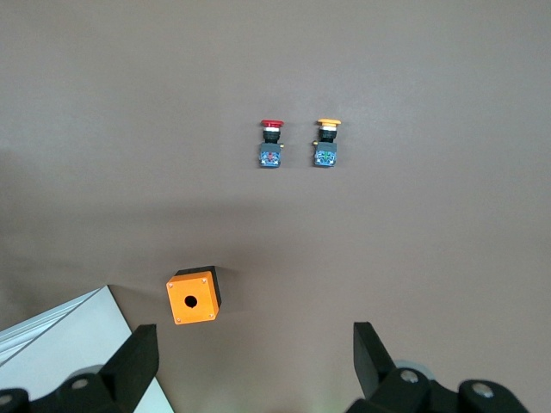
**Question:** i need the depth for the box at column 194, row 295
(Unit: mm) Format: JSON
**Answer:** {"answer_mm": 558}

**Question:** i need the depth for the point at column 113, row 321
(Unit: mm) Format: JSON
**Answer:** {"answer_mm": 597}

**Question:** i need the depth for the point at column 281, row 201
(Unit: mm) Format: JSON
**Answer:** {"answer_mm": 591}

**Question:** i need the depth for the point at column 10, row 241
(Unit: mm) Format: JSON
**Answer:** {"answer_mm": 616}

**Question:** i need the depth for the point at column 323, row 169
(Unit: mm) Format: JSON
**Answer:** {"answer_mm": 579}

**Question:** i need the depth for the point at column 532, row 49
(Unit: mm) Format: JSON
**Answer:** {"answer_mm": 536}

